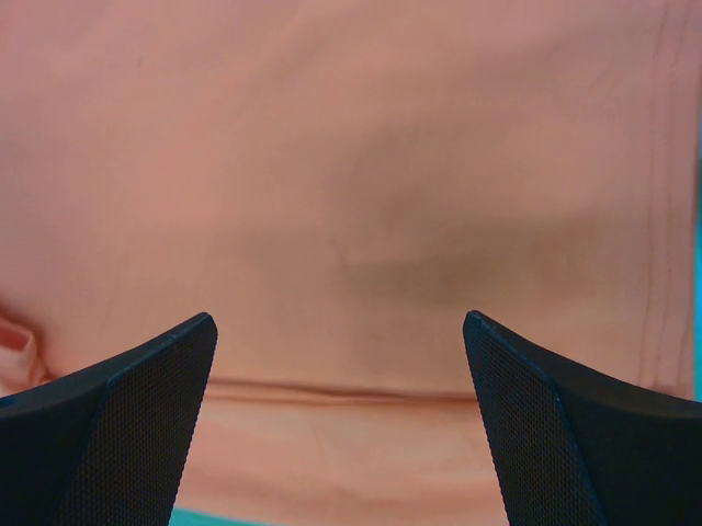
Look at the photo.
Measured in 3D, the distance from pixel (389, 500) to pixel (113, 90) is 0.28 metres.
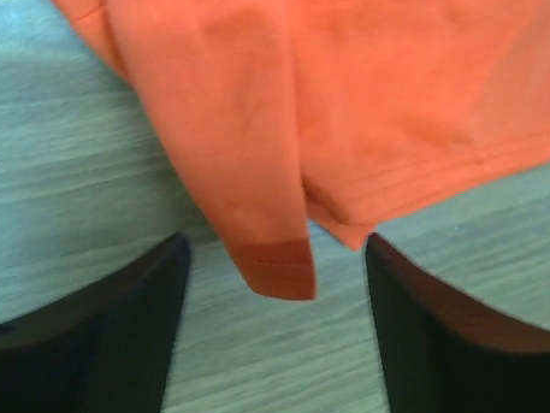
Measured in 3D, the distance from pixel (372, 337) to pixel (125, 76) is 0.16 metres.
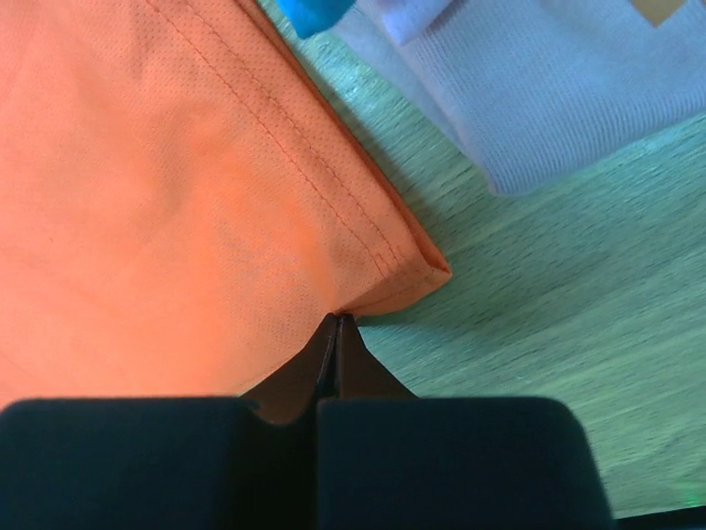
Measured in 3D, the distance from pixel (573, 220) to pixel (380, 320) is 0.07 metres.
